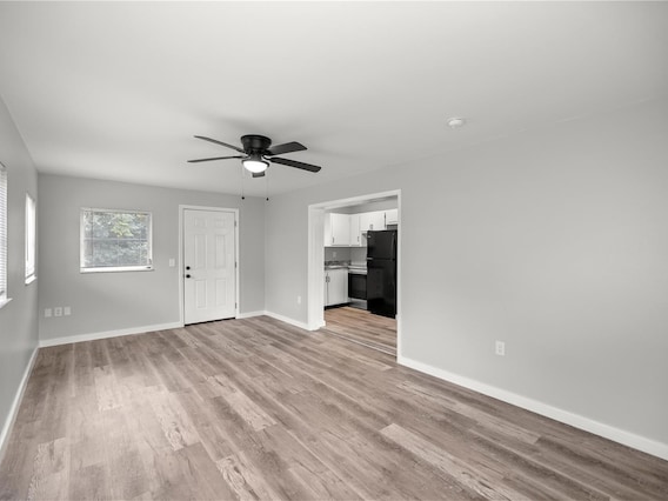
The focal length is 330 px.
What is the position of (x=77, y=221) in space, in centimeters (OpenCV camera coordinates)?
(-359, -40, 473)

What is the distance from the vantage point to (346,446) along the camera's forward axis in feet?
7.50

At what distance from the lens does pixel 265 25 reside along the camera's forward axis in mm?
1501

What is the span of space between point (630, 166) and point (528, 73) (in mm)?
1102

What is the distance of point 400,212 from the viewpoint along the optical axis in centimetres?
384

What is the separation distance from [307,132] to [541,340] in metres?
2.60

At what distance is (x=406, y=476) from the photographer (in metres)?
1.98

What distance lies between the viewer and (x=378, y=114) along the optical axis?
249 cm

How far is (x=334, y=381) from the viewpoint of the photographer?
11.0ft

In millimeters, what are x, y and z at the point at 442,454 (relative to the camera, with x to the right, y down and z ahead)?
(718, 1341, 2187)

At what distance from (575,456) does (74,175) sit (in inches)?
244

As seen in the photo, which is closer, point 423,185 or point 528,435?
point 528,435

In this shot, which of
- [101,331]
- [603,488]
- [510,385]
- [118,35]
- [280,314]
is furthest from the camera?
[280,314]

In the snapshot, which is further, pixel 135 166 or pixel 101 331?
pixel 101 331

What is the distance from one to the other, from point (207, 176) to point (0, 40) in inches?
117

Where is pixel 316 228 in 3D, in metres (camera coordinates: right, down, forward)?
(-0.27, -0.35, 5.41)

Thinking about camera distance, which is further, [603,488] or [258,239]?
[258,239]

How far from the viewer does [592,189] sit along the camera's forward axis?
244 cm

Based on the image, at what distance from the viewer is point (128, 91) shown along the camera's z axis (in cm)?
213

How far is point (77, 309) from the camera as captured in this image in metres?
4.74

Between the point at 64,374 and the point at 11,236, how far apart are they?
1782mm

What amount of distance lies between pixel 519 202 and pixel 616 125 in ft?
2.67

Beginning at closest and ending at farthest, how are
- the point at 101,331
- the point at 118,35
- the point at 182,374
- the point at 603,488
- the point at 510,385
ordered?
the point at 118,35, the point at 603,488, the point at 510,385, the point at 182,374, the point at 101,331
